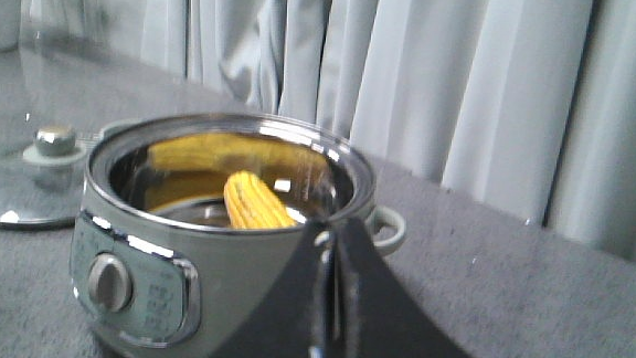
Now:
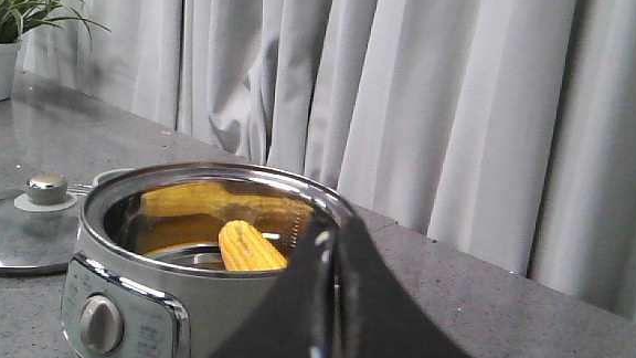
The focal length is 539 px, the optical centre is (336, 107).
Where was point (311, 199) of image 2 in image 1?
[324, 151]
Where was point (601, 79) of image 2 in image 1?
[631, 21]
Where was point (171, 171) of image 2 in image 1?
[178, 123]
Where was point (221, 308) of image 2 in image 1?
[231, 268]
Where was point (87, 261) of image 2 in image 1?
[94, 219]
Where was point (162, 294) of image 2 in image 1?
[171, 252]
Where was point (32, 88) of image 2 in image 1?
[40, 36]
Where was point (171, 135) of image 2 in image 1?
[181, 83]
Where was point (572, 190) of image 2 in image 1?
[594, 139]
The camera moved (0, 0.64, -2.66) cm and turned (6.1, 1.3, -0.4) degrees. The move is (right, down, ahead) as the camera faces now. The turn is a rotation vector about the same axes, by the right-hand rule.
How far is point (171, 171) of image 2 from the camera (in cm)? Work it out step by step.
Same point in image 1: (178, 123)
Lens distortion: small
Without the rotation = (178, 123) rotated by (-6.1, -1.3, 0.4) degrees = (163, 180)
Parallax in y = 180 - 171 = 9 px, too small to triangulate
Depth: about 54.6 cm
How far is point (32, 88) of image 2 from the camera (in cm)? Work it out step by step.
Same point in image 1: (40, 36)
Lens distortion: small
Without the rotation = (40, 36) rotated by (-6.1, -1.3, 0.4) degrees = (27, 91)
Parallax in x = 27 - 32 = -5 px, too small to triangulate
Depth: about 134.9 cm
